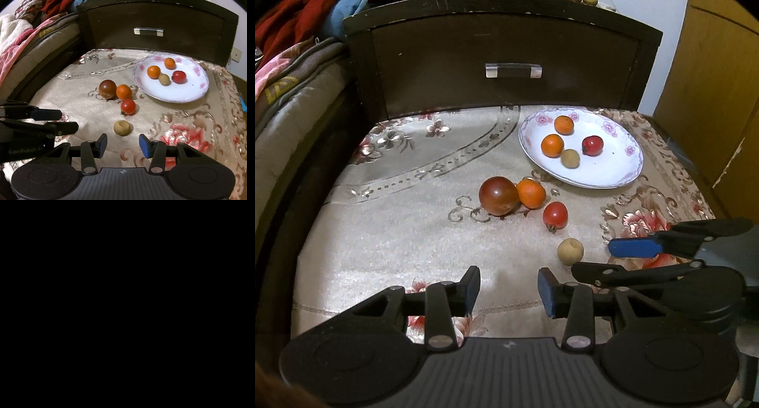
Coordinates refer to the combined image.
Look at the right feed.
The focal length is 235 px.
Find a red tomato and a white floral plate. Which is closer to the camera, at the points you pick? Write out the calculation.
Red tomato: pixel (555, 214), depth ≈ 24.4 cm
White floral plate: pixel (626, 170), depth ≈ 29.4 cm
Compare the depths: 24.4 < 29.4
Closer to the camera: red tomato
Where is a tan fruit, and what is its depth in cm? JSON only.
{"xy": [570, 251], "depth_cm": 22.0}
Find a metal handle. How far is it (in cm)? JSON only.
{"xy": [513, 70], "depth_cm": 31.5}
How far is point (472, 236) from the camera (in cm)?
24.7
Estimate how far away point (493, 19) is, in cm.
25.3
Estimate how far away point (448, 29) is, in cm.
25.6
